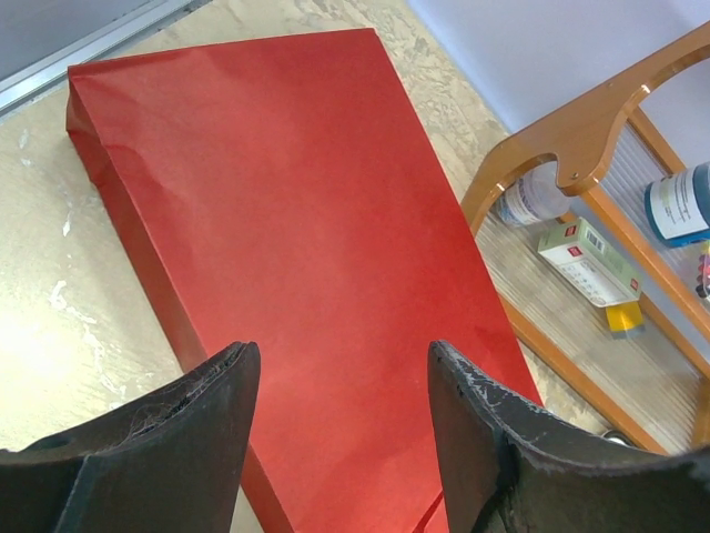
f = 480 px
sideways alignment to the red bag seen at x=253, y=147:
67 millimetres to the left
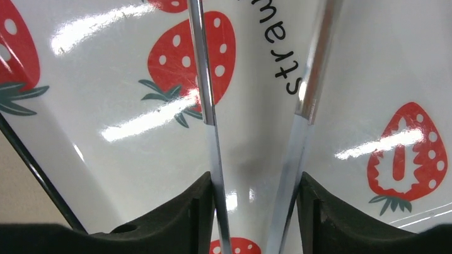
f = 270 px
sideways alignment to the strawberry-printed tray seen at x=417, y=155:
93 millimetres to the right
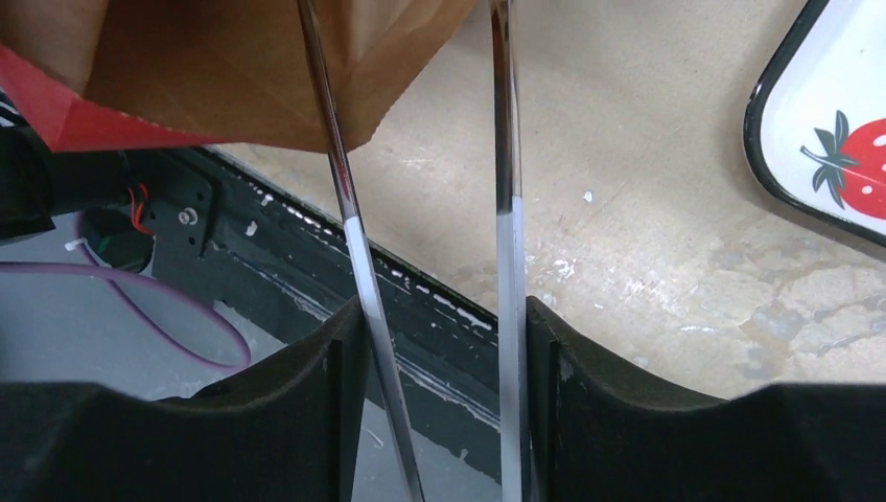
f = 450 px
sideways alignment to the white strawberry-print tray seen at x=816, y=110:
168 millimetres to the right
